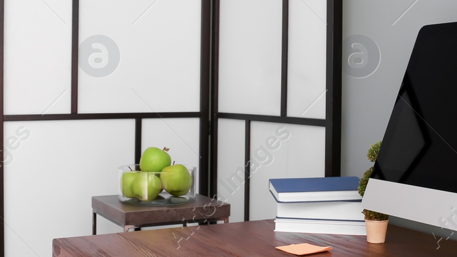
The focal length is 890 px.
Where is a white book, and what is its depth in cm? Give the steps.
Pixel: (321, 226)
Endpoints: (276, 224), (365, 229)
Size in the image = sqrt((365 - 276)^2 + (229 - 224)^2) = 89 px
Real size: about 16.8 cm
Depth = focal length * real size / size in the image = 890 * 16.8 / 89 = 168.0 cm
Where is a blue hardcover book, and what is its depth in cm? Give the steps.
Pixel: (315, 189)
Endpoints: (269, 189), (358, 188)
Size in the image = sqrt((358 - 269)^2 + (189 - 188)^2) = 89 px
Real size: about 16.8 cm
Depth = focal length * real size / size in the image = 890 * 16.8 / 89 = 168.0 cm
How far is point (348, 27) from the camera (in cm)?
197.3
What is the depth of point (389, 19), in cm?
182.7
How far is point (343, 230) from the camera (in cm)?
167.2
